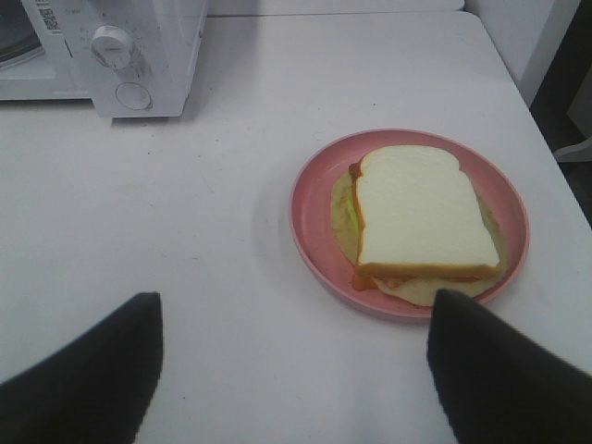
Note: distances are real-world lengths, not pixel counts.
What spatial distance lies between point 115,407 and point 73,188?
1.389 feet

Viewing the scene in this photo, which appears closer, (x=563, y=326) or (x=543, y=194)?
(x=563, y=326)

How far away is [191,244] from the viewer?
418mm

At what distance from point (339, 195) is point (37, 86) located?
340mm

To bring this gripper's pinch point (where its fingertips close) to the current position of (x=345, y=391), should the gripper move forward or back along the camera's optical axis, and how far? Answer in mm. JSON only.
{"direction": "forward", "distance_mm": 210}

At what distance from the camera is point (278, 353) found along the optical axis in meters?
0.35

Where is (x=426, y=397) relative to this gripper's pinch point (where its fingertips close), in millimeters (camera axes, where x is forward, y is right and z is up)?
(206, 91, -105)

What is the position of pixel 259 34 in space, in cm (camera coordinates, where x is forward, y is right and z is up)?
(65.1, -5.1, 23.7)

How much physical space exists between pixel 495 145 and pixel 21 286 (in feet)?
1.56

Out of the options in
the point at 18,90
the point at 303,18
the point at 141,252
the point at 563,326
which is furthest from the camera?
the point at 303,18

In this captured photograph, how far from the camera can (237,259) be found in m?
0.41

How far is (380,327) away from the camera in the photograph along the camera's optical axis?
361 millimetres

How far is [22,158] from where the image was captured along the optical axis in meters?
0.50

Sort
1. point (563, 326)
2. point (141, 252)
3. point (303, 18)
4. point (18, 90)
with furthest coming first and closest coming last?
point (303, 18), point (18, 90), point (141, 252), point (563, 326)

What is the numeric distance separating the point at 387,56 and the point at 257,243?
34.0 cm

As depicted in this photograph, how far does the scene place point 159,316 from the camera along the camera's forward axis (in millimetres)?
116

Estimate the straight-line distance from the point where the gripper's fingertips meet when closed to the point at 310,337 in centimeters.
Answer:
24.8

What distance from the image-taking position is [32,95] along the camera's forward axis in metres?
0.51

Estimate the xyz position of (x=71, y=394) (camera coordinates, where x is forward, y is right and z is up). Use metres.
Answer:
(0.074, -0.035, -0.030)

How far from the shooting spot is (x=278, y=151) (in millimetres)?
497

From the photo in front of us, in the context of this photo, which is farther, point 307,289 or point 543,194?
point 543,194

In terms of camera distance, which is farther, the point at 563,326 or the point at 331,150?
the point at 331,150

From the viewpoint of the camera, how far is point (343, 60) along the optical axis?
0.61m

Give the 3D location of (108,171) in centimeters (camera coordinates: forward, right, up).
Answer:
(48.1, -19.4, 3.3)

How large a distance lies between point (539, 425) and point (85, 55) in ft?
1.58

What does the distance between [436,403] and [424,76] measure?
40.0 centimetres

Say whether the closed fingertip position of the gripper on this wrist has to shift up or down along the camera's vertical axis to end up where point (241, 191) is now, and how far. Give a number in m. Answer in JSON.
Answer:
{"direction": "up", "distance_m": 0.043}
